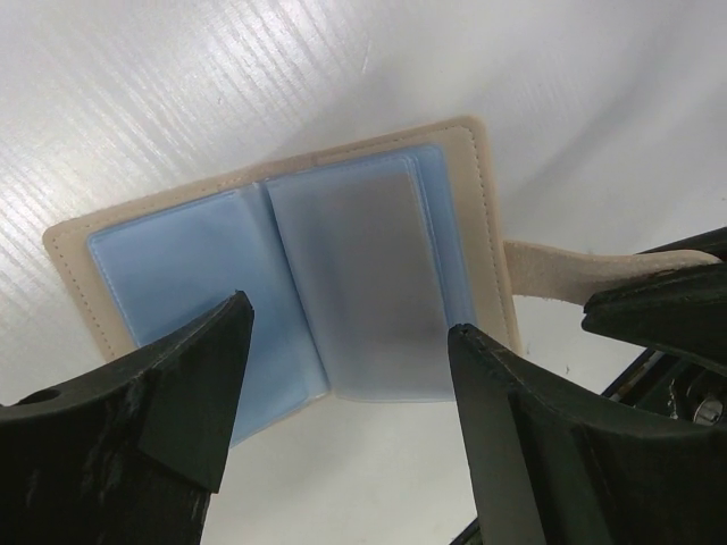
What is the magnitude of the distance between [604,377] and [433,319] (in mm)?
181

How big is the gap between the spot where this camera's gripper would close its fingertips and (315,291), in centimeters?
2.4

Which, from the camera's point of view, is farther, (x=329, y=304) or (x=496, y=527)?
(x=329, y=304)

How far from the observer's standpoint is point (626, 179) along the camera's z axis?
0.24 meters

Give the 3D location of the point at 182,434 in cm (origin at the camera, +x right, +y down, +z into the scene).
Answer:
(-4.1, 3.4, 9.7)

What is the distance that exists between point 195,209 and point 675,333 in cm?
15.0

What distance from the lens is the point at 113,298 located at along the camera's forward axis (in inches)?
5.82

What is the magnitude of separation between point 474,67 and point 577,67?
0.06 metres

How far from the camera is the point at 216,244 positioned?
6.09 inches

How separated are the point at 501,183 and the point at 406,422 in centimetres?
12.5

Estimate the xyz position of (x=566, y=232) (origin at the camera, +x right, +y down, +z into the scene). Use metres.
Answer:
(0.105, -0.024, 0.233)

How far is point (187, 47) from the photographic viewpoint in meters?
0.15

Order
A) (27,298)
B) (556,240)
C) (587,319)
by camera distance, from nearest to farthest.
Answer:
(587,319) → (27,298) → (556,240)

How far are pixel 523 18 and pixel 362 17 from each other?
0.252 ft

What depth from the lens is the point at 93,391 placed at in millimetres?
79

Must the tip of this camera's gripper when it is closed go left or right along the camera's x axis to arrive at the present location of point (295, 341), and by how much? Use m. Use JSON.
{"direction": "left", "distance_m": 0.021}

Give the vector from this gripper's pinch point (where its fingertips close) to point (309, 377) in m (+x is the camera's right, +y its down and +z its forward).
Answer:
(-0.017, 0.022, 0.032)

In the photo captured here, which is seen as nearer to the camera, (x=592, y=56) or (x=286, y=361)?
(x=286, y=361)

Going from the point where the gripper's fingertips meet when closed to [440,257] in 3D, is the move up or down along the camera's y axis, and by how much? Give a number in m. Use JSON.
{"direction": "up", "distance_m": 0.025}

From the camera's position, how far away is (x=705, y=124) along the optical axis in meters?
0.26

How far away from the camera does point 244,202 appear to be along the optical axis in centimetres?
15.7

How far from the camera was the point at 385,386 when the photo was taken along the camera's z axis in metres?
0.17

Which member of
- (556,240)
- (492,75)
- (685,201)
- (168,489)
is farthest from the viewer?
(685,201)

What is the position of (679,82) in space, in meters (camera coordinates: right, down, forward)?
(0.171, -0.107, 0.240)

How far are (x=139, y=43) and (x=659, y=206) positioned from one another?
0.27 meters

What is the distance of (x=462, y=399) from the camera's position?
130 mm
